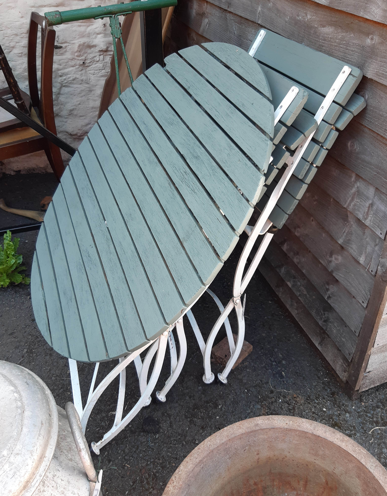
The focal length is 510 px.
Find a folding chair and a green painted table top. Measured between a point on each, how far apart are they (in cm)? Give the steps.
Folding chair: pixel (287, 141), depth ≈ 117.6 cm
Green painted table top: pixel (152, 204), depth ≈ 130.3 cm
Offset in the image plane ≈ 34.5 cm
Depth offset = 130.3 - 117.6 = 12.7 cm
Distance = sqrt(offset in the image plane^2 + depth offset^2) = sqrt(34.5^2 + 12.7^2) = 36.8 cm
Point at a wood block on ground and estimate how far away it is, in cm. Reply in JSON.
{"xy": [225, 352], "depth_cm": 169.7}
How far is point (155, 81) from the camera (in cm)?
152.9
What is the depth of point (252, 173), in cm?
111.1
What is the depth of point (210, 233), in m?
1.14
